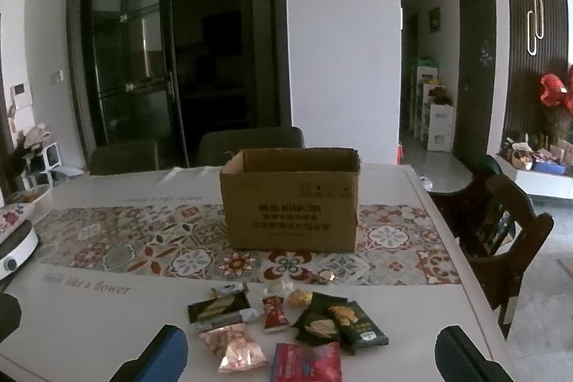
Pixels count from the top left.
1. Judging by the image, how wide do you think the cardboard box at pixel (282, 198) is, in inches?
8.8 in.
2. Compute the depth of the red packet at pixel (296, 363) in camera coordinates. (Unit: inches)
13.3 in.
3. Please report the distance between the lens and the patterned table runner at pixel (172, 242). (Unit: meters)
0.604 m.
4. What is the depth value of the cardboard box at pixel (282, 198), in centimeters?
50.4 cm.
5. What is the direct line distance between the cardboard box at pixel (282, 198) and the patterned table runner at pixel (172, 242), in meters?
0.270 m.
